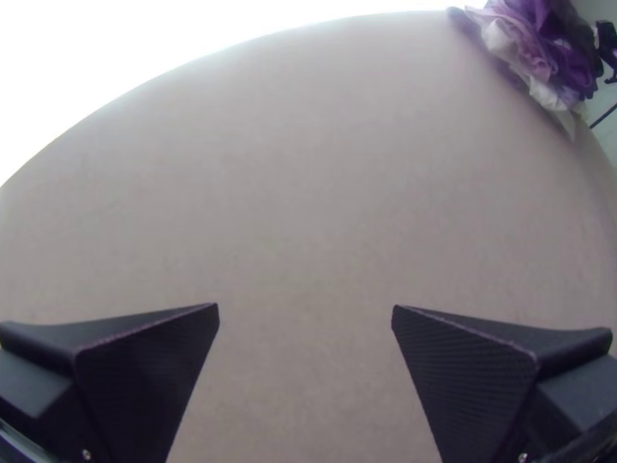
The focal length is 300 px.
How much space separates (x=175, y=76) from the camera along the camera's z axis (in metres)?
0.29

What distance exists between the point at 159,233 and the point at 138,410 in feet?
0.66

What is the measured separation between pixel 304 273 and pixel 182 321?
0.535 feet

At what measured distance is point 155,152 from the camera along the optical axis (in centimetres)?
25.6

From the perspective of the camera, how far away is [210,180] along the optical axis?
25.4cm

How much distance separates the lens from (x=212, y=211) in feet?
0.81

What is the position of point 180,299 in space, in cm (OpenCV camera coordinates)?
(-10.3, 5.4, 21.8)

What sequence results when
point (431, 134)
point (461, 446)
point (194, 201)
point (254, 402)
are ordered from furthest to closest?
1. point (431, 134)
2. point (194, 201)
3. point (254, 402)
4. point (461, 446)

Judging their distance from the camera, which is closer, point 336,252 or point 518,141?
point 336,252

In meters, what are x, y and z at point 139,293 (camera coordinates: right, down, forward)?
(-0.140, 0.051, 0.213)

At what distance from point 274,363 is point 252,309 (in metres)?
0.05

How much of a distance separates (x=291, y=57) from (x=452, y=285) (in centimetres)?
31.7

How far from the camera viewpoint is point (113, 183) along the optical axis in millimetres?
239

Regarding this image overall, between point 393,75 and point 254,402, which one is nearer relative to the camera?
point 254,402

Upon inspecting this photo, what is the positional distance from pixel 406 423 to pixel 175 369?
22.2 centimetres

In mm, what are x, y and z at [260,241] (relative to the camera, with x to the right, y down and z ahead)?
(-39, 8, 243)

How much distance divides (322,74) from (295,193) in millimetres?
167

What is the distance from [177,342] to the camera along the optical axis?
0.254 feet

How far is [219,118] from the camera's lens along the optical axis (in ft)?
0.91

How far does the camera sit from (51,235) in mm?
213

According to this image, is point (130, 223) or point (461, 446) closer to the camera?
point (461, 446)

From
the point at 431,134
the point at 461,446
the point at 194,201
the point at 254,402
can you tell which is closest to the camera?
the point at 461,446

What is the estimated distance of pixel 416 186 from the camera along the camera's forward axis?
0.28 meters
